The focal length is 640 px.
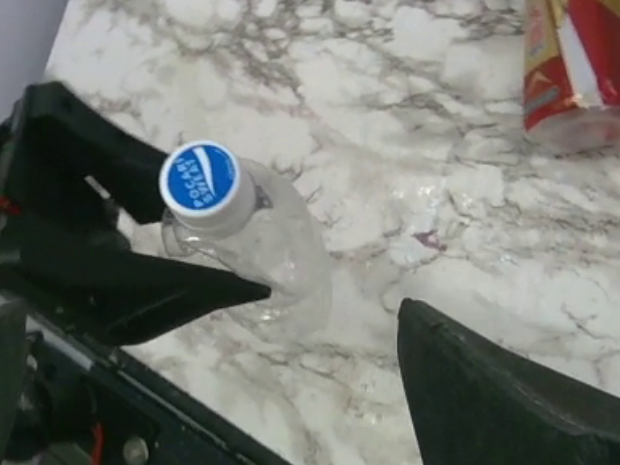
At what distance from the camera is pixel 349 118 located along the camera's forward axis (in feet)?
1.756

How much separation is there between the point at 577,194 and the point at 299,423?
27.1 centimetres

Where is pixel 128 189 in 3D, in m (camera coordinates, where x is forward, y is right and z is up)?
(0.303, -0.089, 0.021)

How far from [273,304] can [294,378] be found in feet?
0.756

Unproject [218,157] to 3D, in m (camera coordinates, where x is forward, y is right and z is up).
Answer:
(0.214, -0.031, 0.026)

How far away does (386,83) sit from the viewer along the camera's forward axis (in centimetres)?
52.4

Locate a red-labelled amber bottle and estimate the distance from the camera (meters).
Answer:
(588, 12), 0.392 meters

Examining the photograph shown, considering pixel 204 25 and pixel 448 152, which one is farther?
pixel 204 25

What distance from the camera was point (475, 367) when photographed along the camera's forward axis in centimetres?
10.2

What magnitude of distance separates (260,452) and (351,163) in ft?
0.834

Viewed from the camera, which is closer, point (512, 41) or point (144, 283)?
point (144, 283)

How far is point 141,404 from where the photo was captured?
1.961 feet

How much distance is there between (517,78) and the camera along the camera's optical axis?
1.560 ft

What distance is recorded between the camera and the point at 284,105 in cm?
56.8

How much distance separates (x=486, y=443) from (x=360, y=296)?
0.412 m

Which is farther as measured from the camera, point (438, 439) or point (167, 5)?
point (167, 5)

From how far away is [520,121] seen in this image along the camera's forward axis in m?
0.471

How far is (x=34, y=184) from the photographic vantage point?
258 mm
